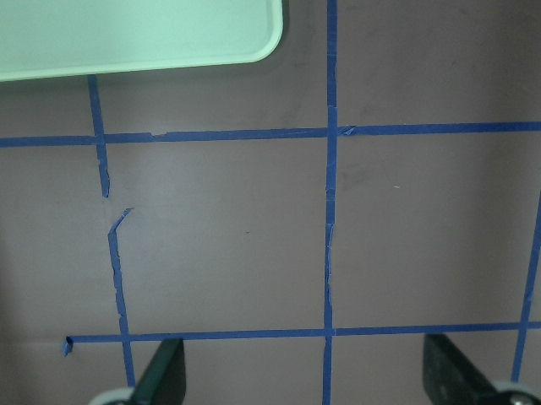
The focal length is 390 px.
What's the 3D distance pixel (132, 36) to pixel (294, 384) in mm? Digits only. 439
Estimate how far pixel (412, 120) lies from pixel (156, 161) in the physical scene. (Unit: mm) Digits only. 273
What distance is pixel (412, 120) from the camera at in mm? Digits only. 411
